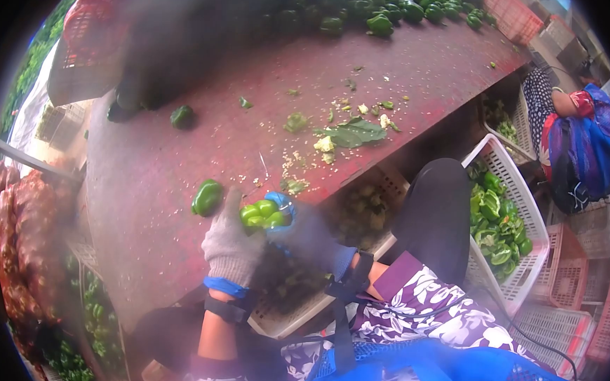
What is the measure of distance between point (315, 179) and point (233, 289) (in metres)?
0.25

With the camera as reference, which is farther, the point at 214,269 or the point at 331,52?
the point at 331,52

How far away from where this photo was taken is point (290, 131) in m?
0.44

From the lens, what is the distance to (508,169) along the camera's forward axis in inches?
18.91

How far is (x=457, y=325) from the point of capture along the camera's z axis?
0.19m

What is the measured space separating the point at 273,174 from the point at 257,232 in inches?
5.58

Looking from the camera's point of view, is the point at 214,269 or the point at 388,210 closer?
the point at 214,269

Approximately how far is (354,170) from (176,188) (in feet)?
1.32

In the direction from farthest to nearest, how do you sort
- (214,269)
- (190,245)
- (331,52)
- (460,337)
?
(331,52) → (190,245) → (214,269) → (460,337)

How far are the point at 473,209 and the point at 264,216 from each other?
24.93 inches

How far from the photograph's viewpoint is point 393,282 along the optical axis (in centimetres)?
25.2

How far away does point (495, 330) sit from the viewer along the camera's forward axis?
14.0cm

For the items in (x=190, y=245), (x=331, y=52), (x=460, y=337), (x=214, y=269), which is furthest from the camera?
(x=331, y=52)

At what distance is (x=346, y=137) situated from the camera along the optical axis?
43.2cm

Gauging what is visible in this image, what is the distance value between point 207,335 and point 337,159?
39.0 cm

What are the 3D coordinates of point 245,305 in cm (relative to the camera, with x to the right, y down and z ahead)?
(-9.8, 18.4, 30.4)

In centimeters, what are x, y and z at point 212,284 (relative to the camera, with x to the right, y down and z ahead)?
(-13.8, 13.5, 27.6)

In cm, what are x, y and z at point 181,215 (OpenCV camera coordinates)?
(-27.7, 5.1, 42.7)

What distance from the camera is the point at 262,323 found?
1.490ft

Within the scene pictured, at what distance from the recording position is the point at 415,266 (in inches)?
10.15

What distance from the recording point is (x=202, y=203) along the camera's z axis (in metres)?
0.40

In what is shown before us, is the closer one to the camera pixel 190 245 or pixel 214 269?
pixel 214 269

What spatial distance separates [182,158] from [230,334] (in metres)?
0.41
